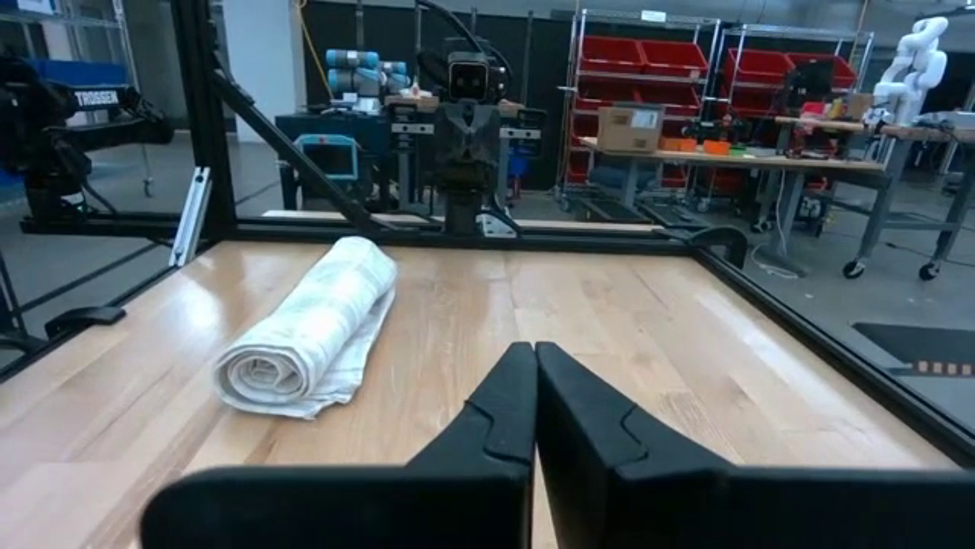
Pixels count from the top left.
Prompt: is the towel near (290,368) less than 200 mm across
Response: yes

Prompt: The towel near (290,368) is where the white label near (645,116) needs to go. Does it have to move closer to the camera or farther from the camera?
Response: closer

Prompt: Toward the towel near (290,368): must the white label shift left or right in the frame?
Response: left

Prompt: To drag the white label across to the towel near (290,368), does it go up or down in the image?
Response: down

